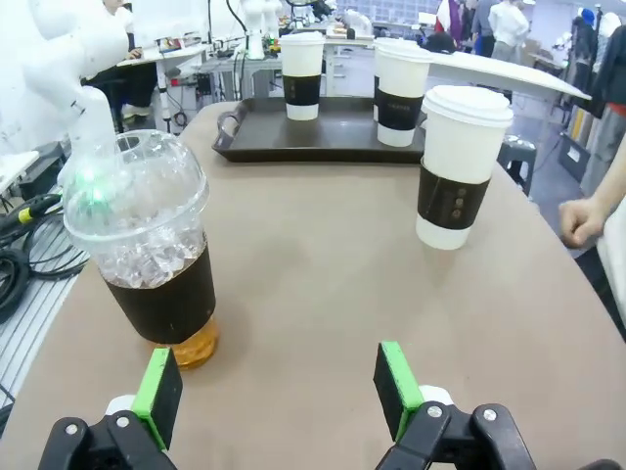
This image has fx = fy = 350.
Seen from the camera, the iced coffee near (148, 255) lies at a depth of 0.172 meters.
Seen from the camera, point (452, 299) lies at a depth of 0.318 meters.
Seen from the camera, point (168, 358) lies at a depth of 0.109 meters.
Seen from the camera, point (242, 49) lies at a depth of 2.029 meters.
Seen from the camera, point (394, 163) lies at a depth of 0.540 meters.
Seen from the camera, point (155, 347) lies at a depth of 0.273 meters.
